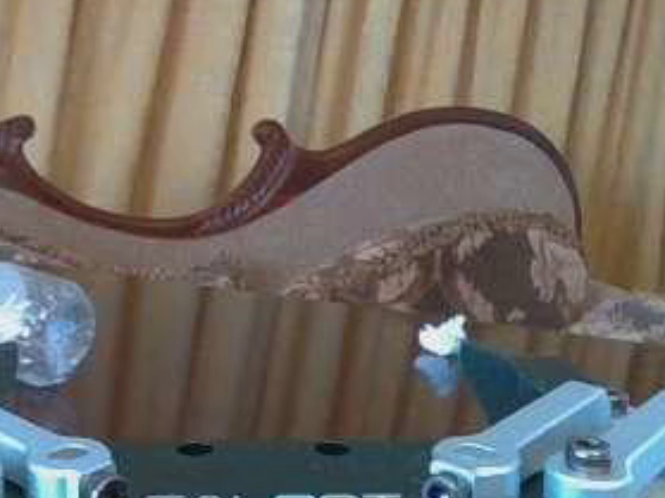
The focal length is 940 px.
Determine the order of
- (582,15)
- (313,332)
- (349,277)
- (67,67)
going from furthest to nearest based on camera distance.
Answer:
(582,15), (67,67), (349,277), (313,332)

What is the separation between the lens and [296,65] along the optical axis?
103.31 inches

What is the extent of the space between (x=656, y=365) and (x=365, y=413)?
415 millimetres

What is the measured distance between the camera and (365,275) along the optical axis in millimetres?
1983

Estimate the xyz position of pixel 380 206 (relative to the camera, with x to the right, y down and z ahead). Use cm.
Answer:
(10.3, -10.1, 217.5)

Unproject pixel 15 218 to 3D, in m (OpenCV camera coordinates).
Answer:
(-0.668, -0.063, 1.919)

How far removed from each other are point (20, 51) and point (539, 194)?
1393 millimetres

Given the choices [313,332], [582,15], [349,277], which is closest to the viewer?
[313,332]

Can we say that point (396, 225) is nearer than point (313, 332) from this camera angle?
No

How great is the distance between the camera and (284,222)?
2155 millimetres

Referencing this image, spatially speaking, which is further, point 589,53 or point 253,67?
point 589,53

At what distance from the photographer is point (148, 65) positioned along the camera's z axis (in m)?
2.528

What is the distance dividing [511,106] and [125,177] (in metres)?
1.177

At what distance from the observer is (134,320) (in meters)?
0.751

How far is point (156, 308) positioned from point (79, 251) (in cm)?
119.8

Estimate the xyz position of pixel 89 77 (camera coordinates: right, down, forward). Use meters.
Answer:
(-0.675, -0.476, 2.522)

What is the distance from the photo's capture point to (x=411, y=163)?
7.288 ft

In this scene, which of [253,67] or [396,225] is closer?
[396,225]

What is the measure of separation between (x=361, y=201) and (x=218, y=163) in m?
0.597

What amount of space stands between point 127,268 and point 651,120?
1844mm

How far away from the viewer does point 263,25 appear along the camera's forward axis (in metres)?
2.615

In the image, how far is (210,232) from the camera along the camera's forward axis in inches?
83.61

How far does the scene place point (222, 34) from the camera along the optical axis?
257.5cm
